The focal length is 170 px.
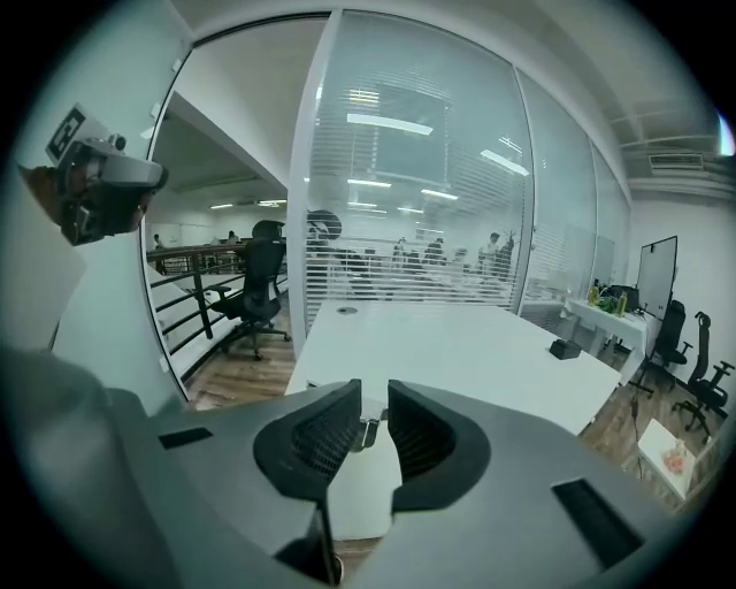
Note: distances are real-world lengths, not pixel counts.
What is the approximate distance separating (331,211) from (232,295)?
1.377 metres

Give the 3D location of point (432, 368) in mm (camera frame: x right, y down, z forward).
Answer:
(122, 138, 304)

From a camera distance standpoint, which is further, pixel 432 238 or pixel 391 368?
pixel 432 238

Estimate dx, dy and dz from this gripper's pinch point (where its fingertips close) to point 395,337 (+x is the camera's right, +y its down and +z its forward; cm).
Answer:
(7.1, 4.8, 30.5)

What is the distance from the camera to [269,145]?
1994 mm

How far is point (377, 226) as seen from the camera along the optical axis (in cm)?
61.9

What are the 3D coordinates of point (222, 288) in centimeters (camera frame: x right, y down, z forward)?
(-124.0, -6.7, 122.0)

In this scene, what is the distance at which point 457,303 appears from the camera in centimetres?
73.5

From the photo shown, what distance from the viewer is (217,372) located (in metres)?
1.149

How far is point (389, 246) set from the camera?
643 mm

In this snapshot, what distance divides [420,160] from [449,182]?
0.147m

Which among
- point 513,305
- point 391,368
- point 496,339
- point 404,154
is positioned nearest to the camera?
point 391,368

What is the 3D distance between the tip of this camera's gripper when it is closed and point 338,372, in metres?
0.196

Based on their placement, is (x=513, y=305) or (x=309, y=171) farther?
(x=513, y=305)

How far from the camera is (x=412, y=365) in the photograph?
31.2 cm

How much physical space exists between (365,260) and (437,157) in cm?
52.7

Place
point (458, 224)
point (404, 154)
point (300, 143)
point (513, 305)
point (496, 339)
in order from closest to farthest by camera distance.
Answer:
point (496, 339) < point (300, 143) < point (404, 154) < point (458, 224) < point (513, 305)

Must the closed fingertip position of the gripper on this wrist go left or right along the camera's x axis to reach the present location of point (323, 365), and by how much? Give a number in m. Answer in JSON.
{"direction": "left", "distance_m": 0.073}

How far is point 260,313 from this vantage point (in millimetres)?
1389

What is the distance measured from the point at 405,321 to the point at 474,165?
2.438ft

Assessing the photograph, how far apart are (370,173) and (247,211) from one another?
19.255 feet

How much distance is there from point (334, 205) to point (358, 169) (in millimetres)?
163

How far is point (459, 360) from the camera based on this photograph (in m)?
0.329

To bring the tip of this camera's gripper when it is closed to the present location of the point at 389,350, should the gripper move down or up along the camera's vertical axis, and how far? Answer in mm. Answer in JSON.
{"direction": "down", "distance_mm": 62}

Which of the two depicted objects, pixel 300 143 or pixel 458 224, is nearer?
pixel 300 143

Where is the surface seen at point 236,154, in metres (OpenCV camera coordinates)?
(-1.674, -1.790, 1.508)

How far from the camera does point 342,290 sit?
0.656 meters
